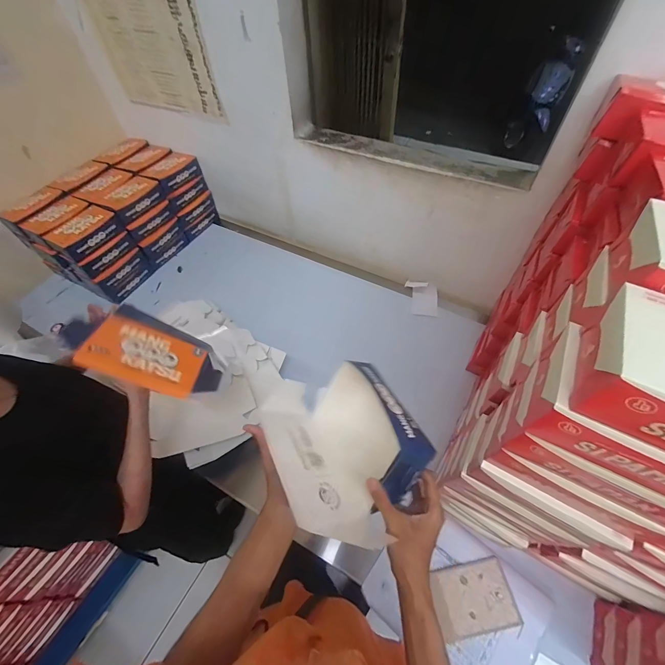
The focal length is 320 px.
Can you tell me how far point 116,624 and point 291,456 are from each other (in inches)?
61.85

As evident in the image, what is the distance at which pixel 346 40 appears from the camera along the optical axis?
2.003 m

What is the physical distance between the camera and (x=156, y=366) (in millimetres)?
549

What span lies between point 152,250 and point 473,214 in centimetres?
105.2

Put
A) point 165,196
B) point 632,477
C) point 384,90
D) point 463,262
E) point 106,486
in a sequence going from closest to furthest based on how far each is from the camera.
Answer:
point 632,477 < point 106,486 < point 463,262 < point 165,196 < point 384,90

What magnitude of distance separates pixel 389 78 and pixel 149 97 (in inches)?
62.03

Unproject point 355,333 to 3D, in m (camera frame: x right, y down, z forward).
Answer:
(0.082, 0.005, 1.148)

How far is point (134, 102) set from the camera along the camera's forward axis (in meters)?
1.140

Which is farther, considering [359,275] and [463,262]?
[359,275]

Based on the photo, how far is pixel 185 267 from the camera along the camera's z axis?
123.6 centimetres

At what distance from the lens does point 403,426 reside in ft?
1.343

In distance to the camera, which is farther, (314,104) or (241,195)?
(314,104)

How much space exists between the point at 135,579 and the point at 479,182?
6.382 feet

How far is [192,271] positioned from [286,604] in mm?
1085

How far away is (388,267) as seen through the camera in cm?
112.1

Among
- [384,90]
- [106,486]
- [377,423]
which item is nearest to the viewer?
[377,423]

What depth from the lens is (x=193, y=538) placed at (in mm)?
949

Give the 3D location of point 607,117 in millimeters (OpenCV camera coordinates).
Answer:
(417, -326, 491)

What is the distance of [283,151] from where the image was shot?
3.298 ft

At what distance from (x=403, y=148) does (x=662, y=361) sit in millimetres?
823

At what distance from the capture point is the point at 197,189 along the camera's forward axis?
1228 millimetres

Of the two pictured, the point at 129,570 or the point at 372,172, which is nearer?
the point at 372,172

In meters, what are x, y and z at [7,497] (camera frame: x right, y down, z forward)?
(-0.565, 0.288, 0.564)
